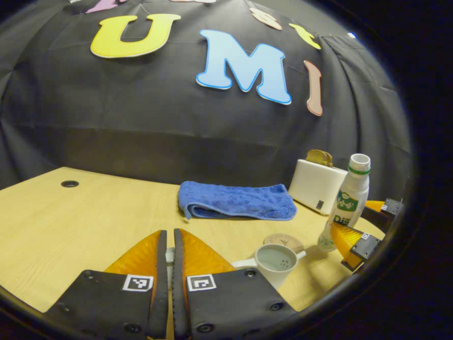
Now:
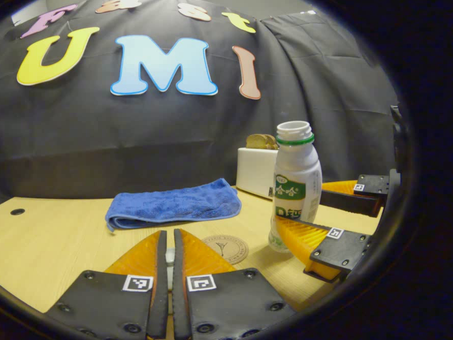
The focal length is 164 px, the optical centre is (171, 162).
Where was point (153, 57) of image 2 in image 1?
[237, 56]
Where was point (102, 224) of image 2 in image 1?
[173, 210]
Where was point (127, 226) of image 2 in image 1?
[201, 215]
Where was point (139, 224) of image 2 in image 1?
[212, 214]
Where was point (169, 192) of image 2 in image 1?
[234, 188]
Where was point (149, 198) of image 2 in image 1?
[216, 191]
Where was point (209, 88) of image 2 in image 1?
[284, 98]
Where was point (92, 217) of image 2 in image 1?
[159, 201]
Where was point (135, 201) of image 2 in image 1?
[205, 191]
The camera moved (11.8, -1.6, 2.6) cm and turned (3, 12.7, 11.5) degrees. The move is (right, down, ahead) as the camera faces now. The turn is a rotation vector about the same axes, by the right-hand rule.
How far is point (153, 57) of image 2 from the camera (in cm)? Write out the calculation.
In image 1: (237, 56)
Lens distortion: too large to triangulate
Depth ~ 49.1 cm
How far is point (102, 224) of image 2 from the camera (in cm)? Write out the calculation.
In image 1: (173, 210)
Lens distortion: too large to triangulate
Depth ~ 36.4 cm
